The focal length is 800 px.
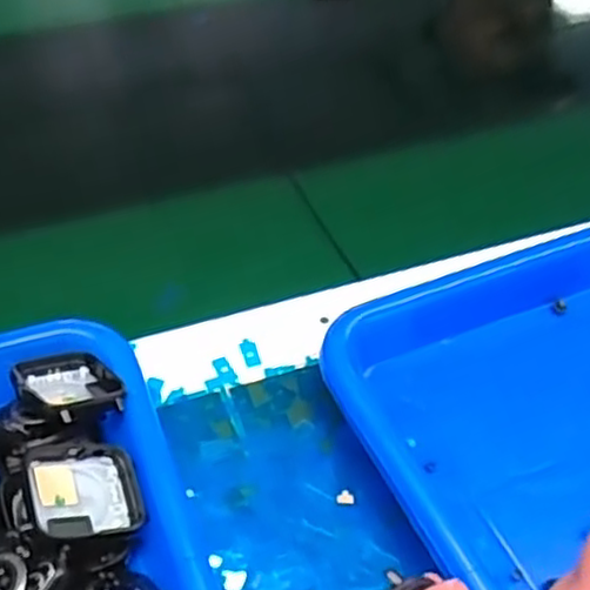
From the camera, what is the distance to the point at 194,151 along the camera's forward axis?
6.615ft

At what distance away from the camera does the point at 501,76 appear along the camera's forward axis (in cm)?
127.5

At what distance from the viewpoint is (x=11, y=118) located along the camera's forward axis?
191.1cm

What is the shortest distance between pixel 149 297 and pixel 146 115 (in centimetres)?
47.5

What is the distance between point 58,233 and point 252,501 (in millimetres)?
1833

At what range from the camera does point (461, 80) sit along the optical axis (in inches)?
52.21

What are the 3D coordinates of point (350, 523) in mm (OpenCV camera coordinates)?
(23, 94, 325)

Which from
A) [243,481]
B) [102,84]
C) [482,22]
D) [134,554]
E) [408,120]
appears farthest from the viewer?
[102,84]

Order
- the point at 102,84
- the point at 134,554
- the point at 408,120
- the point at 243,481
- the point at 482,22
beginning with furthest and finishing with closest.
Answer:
the point at 102,84, the point at 408,120, the point at 482,22, the point at 243,481, the point at 134,554

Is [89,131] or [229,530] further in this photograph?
[89,131]

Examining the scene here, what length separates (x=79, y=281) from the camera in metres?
2.093

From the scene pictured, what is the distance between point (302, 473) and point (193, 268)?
1.790m

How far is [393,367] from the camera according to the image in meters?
0.363

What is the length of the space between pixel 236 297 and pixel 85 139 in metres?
0.553

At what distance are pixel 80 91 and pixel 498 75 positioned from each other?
1102 millimetres

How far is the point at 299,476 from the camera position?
338 mm

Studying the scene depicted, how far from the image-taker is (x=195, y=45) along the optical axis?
6.319ft

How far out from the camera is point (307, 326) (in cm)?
39.4

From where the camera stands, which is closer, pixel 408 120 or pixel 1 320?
pixel 408 120

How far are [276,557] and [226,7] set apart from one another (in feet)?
5.798

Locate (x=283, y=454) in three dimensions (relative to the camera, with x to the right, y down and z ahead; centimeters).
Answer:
(-0.5, 6.9, 34.5)

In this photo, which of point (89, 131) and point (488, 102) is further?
point (89, 131)

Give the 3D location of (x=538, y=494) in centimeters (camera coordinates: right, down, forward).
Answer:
(10.1, 8.3, 33.4)
